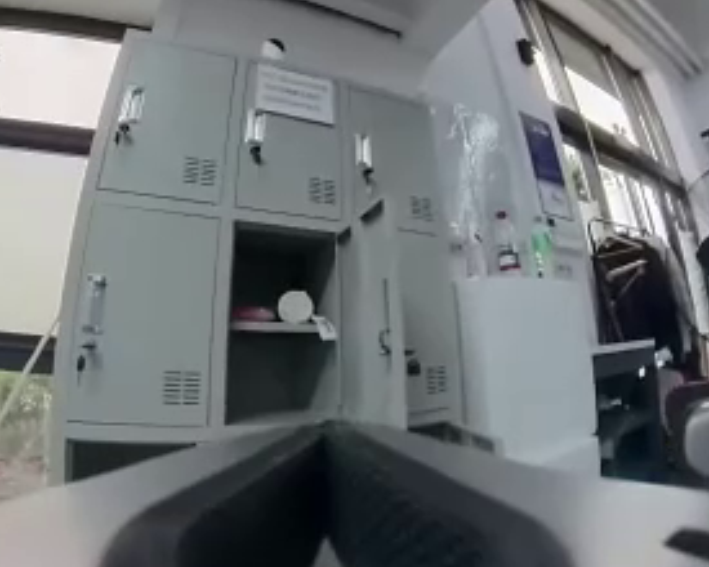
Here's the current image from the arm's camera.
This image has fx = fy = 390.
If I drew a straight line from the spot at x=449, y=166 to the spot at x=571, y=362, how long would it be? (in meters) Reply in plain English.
Straight line: 0.724 m.
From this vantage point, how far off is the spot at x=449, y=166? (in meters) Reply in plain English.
Looks like 1.225 m.
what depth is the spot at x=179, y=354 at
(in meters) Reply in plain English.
Approximately 0.695 m.
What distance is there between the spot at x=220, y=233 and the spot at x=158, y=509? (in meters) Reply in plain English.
Looks like 0.769 m.
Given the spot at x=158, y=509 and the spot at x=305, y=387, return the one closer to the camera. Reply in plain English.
That would be the spot at x=158, y=509.
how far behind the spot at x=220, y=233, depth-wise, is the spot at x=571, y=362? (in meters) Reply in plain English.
Estimated 0.370 m.
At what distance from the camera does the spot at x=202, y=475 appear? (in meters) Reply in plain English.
Maybe 0.075 m.
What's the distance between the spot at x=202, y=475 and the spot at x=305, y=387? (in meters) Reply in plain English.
Around 1.033 m.
